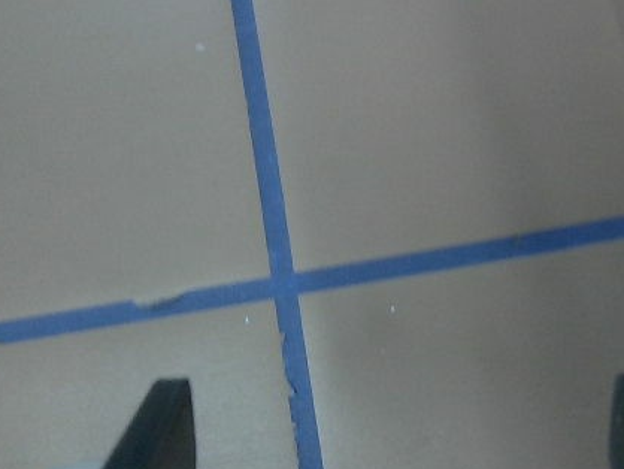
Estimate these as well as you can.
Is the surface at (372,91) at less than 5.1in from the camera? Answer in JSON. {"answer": false}
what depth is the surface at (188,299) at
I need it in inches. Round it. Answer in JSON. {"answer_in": 12}
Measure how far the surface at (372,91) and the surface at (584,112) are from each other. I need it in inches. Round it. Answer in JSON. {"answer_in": 4}
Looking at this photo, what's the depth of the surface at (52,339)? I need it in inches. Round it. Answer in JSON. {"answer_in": 12}
